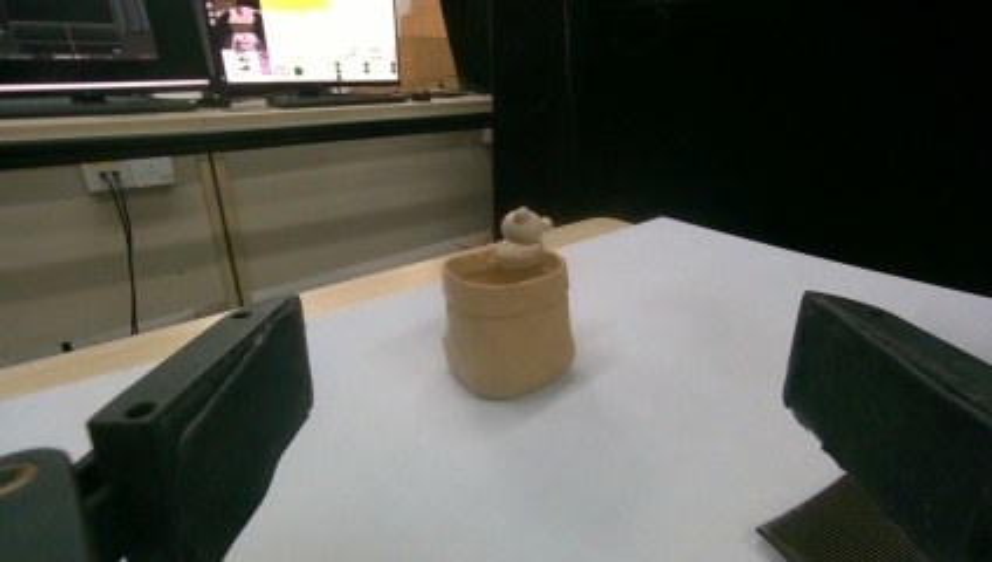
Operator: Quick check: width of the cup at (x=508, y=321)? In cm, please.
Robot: 7.1
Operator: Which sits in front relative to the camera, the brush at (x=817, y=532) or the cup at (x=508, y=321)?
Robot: brush
